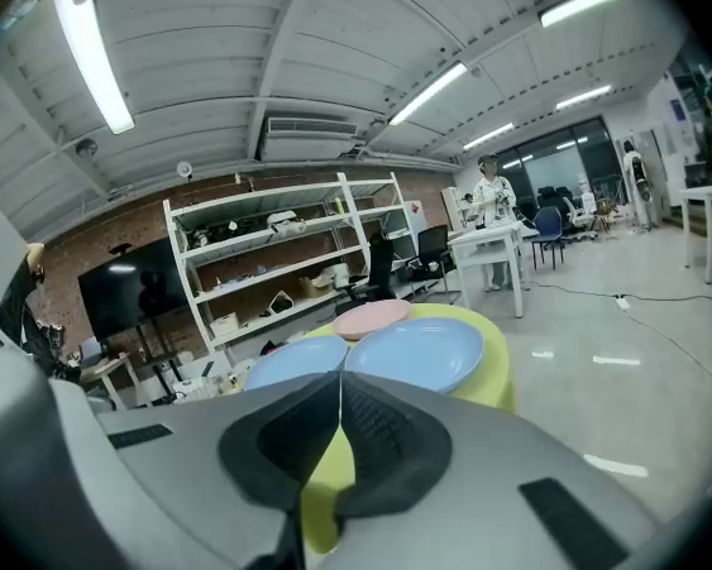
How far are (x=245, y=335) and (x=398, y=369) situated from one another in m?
2.349

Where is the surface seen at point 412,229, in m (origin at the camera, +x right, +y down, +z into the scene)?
(0.896, -0.865, 2.872)

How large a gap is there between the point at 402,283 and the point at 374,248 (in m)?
1.351

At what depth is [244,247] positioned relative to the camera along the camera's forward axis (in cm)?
194.3

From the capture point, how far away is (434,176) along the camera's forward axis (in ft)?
14.997

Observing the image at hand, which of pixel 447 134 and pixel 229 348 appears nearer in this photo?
pixel 229 348

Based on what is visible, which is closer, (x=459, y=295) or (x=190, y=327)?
(x=190, y=327)

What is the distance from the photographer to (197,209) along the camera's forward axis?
1.360 metres

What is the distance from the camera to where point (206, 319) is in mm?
1835

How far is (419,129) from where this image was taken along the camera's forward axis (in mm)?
3001

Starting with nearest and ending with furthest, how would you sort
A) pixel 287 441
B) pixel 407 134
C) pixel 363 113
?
pixel 287 441 → pixel 363 113 → pixel 407 134

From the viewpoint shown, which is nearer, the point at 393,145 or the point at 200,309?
the point at 200,309

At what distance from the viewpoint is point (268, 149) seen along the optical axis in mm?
1950

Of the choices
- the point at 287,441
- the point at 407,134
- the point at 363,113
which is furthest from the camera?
the point at 407,134

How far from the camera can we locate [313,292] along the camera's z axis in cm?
205.3

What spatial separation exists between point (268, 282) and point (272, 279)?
0.198ft

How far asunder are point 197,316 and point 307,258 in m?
1.575

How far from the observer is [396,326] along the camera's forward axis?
0.439 meters

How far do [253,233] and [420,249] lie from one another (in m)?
2.122

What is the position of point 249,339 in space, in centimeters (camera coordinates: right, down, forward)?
(-131.7, 68.9, 213.7)

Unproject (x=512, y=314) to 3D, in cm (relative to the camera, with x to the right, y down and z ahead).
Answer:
(146.4, 27.5, 151.6)

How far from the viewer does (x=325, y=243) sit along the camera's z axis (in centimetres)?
277.3

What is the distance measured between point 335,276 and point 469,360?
1.957 m
